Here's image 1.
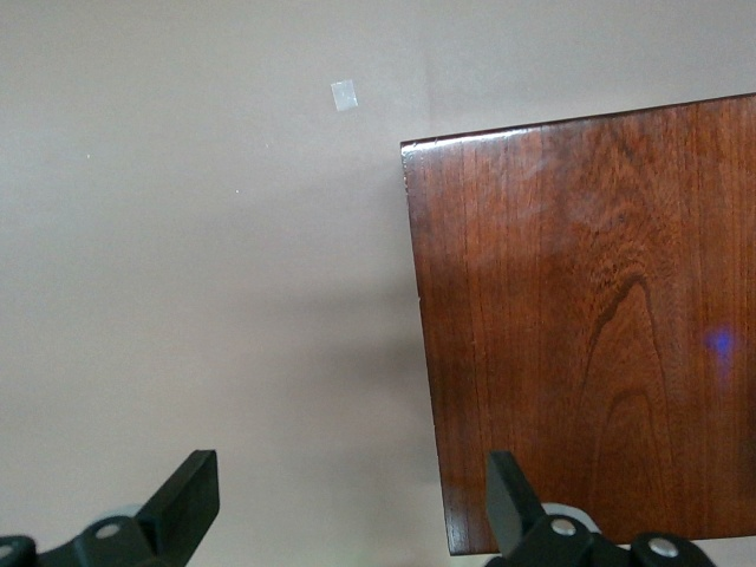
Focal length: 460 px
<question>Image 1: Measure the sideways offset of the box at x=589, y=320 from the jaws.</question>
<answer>16.2 cm right.</answer>
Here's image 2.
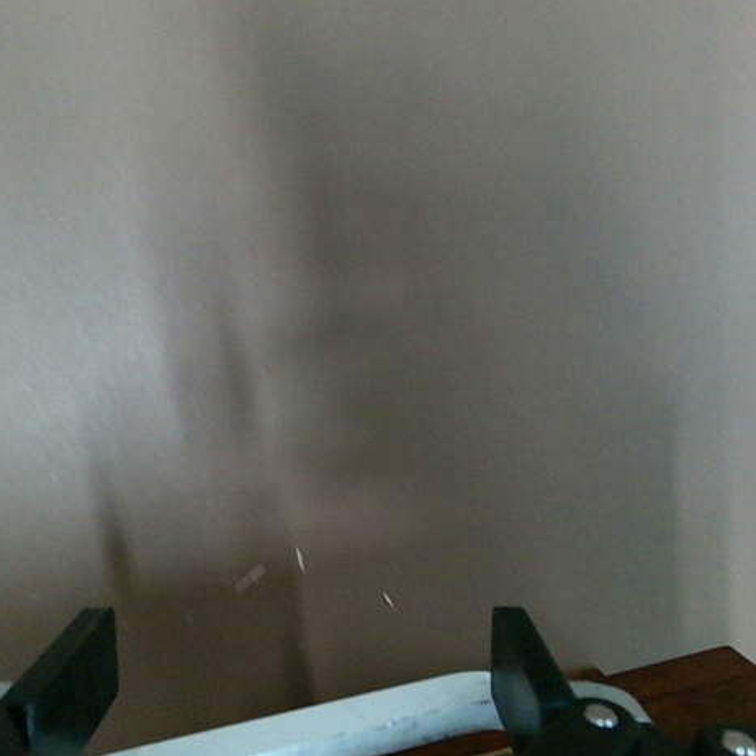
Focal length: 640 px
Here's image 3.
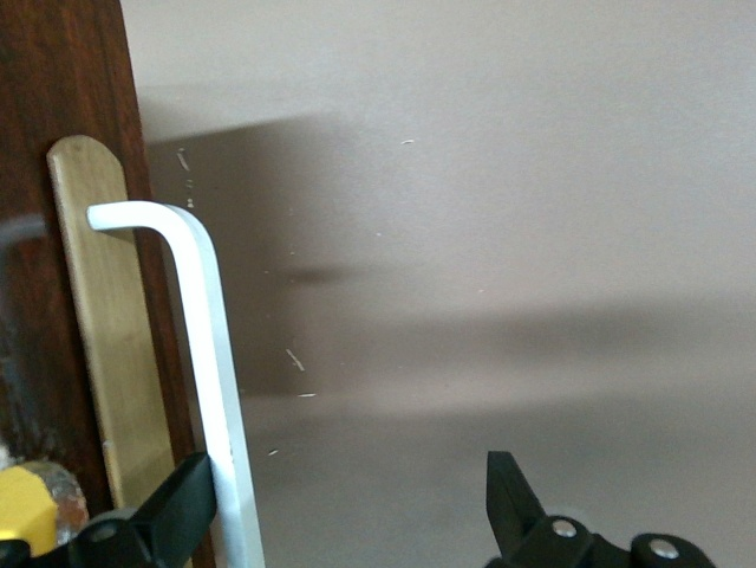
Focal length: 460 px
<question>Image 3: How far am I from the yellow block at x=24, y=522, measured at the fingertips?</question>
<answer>Approximately 9.5 cm.</answer>
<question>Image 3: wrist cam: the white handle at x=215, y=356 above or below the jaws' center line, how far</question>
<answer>Moving 4.4 cm up aligns it.</answer>
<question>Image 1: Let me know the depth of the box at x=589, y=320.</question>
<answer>The camera is 33.3 cm from the box at x=589, y=320.</answer>
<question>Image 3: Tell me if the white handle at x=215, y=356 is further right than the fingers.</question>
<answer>No.</answer>
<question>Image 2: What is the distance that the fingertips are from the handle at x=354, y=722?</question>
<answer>Around 4.1 cm, I'd say.</answer>
